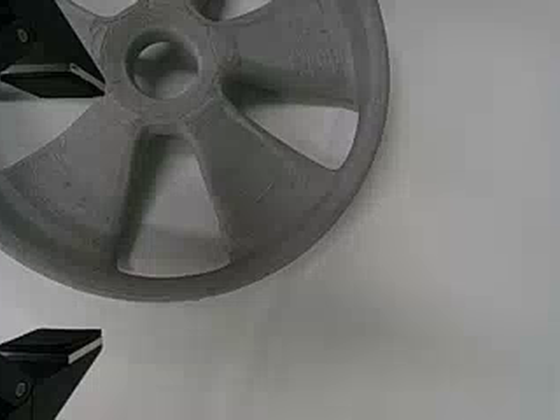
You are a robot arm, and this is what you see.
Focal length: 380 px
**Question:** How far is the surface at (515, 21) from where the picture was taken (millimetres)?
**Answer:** It's about 315 mm away.

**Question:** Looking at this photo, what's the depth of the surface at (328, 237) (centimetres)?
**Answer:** Around 30 cm.

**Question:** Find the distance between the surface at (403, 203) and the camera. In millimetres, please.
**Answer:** Estimated at 302 mm.

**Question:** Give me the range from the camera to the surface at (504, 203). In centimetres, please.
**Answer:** The surface at (504, 203) sits about 31 cm away.

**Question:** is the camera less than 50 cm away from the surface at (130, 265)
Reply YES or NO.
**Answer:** YES

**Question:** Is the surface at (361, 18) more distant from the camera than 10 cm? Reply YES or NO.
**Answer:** YES

